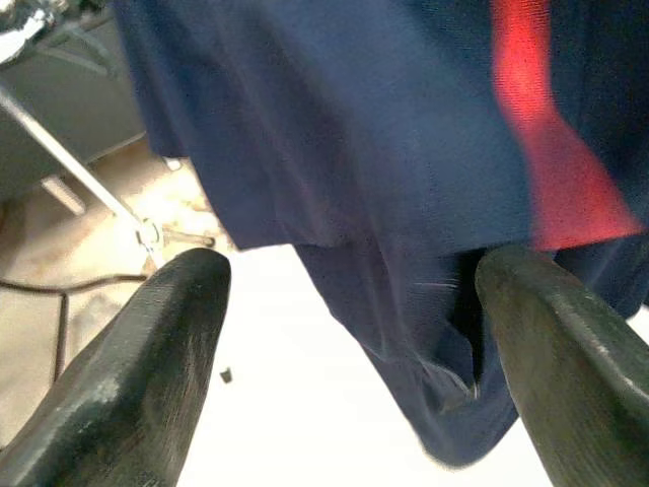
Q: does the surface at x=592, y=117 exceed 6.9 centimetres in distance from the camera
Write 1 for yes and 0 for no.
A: 1
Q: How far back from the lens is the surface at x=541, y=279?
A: 7.6 centimetres
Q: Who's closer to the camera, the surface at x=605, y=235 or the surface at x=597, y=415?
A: the surface at x=597, y=415
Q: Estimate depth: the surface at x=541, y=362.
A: 7.2 centimetres
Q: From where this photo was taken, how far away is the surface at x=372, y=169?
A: 9.0 centimetres
